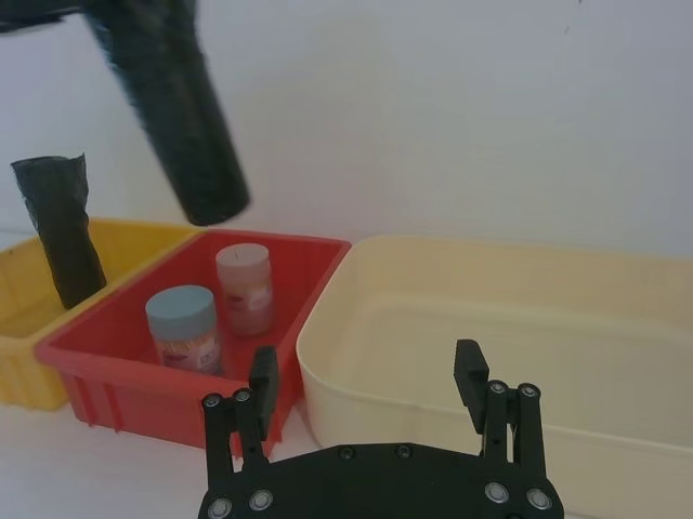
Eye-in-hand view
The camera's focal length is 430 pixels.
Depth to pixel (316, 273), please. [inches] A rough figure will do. 19 in
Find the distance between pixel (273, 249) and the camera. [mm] 476 mm
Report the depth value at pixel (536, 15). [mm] 410 mm
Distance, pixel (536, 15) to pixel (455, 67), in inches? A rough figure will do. 3 in
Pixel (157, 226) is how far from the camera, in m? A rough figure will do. 0.51 m
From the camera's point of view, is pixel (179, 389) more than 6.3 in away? yes
